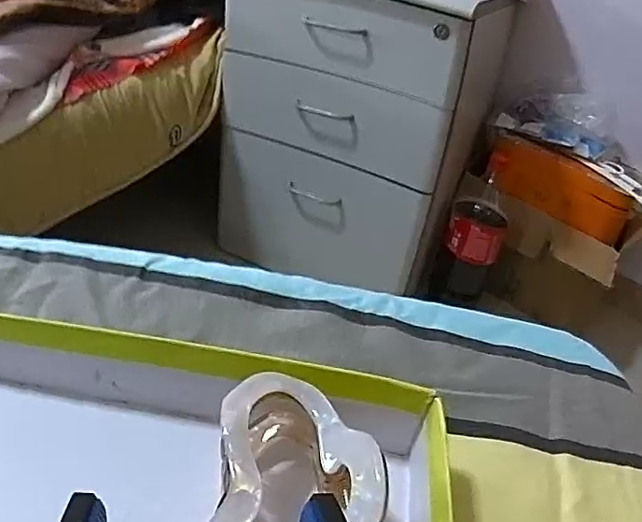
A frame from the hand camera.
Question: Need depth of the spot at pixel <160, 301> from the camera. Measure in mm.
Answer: 249

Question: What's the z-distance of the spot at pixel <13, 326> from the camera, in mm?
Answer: 184

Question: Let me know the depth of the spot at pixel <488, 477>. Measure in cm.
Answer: 20.3

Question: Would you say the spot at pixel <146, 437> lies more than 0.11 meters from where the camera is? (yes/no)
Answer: yes

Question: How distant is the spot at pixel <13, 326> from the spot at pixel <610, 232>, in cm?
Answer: 103.7

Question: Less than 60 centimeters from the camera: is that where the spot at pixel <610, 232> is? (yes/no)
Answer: no

